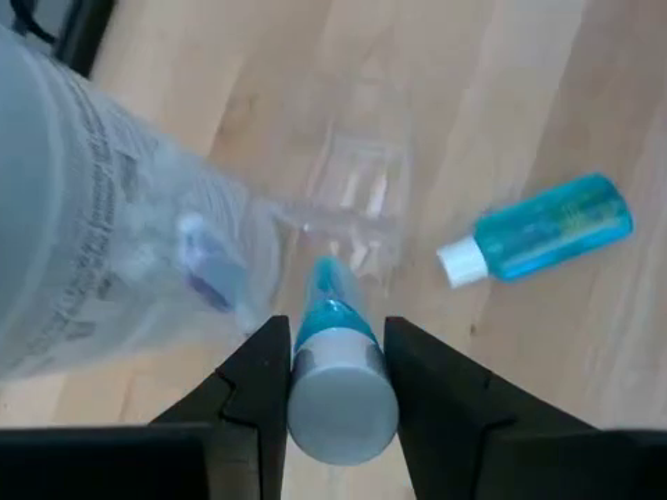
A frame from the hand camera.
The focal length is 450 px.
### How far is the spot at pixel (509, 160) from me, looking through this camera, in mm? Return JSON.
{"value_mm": 255}

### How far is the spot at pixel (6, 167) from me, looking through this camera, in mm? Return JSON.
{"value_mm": 84}

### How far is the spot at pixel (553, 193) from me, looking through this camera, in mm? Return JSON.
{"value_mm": 239}

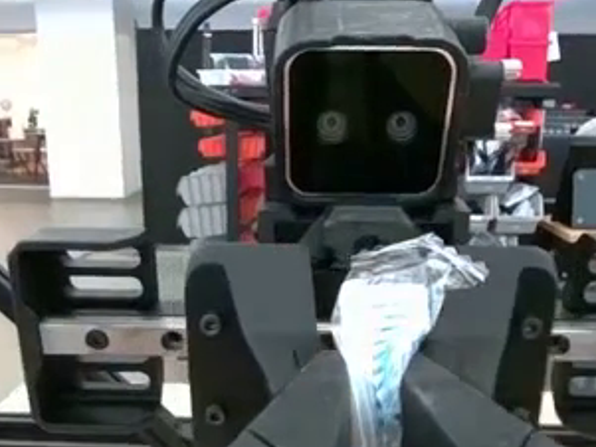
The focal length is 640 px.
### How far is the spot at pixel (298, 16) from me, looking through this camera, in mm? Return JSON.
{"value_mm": 180}

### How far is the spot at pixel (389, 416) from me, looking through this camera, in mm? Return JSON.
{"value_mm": 94}

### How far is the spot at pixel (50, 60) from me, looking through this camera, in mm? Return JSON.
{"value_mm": 4944}

